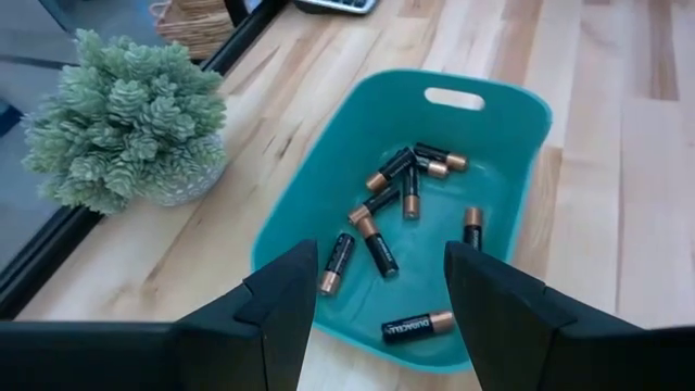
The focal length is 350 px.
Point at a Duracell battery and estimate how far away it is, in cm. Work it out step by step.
Pixel: (343, 248)
Endpoints: (325, 295), (348, 234)
Size in pixels = √((348 - 325)² + (295 - 234)²) = 65 px
Physical size ≈ 5.0 cm
Distance = focal length · physical size / size in pixels = 350 · 5.0 / 65 = 26.9 cm
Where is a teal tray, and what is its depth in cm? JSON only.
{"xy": [387, 118], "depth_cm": 30.8}
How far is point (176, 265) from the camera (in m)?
0.308
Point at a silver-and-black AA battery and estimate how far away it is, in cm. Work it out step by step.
Pixel: (454, 161)
Endpoints: (414, 148), (467, 165)
Size in pixels = √((467 - 414)² + (165 - 148)²) = 56 px
Physical size ≈ 4.9 cm
Distance = focal length · physical size / size in pixels = 350 · 4.9 / 56 = 30.6 cm
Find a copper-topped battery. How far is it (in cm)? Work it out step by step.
Pixel: (380, 200)
Endpoints: (350, 219), (397, 189)
Size in pixels = √((397 - 350)² + (219 - 189)²) = 56 px
Physical size ≈ 4.9 cm
Distance = focal length · physical size / size in pixels = 350 · 4.9 / 56 = 30.6 cm
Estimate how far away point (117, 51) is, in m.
0.253
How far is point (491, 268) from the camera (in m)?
0.084
